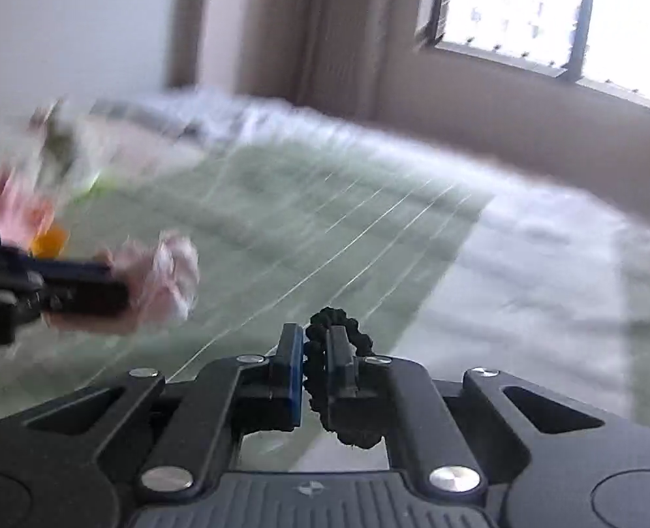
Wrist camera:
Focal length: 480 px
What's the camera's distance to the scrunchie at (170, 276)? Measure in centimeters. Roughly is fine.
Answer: 23 centimetres.
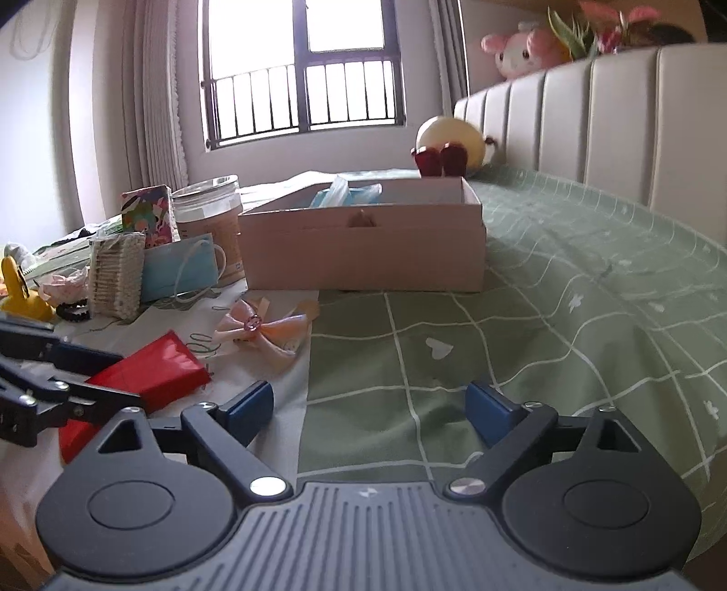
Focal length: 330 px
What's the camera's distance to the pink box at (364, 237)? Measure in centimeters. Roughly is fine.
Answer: 24 centimetres.
